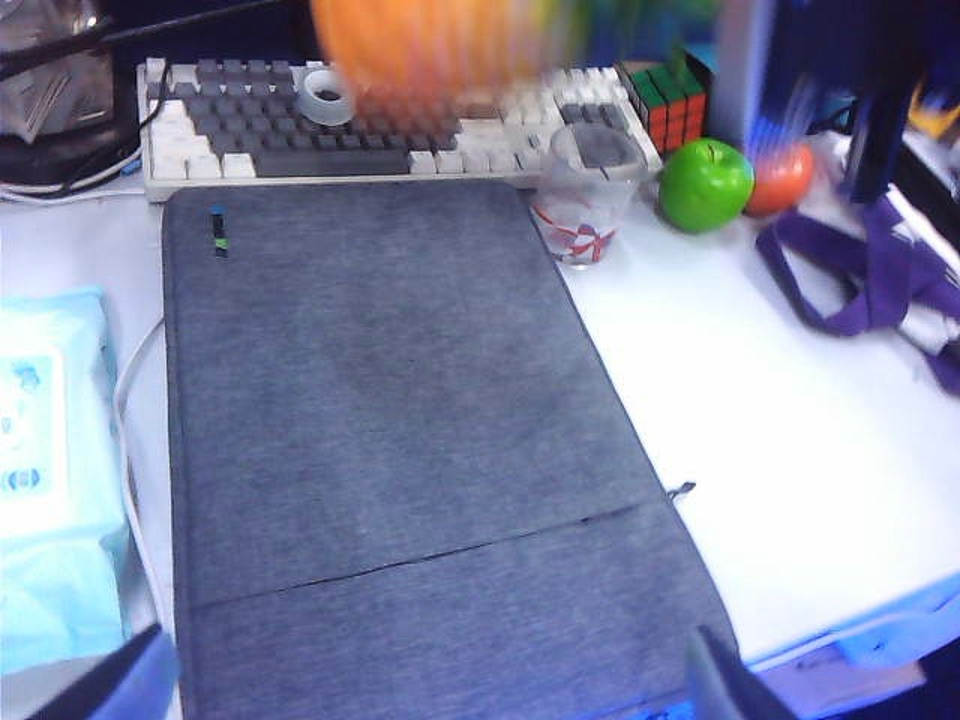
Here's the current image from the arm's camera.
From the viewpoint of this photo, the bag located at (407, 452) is 40.3 cm away.
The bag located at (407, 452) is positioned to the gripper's left.
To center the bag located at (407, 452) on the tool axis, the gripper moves 4.4 cm left and 16.3 cm down.
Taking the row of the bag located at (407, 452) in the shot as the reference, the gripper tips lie below it.
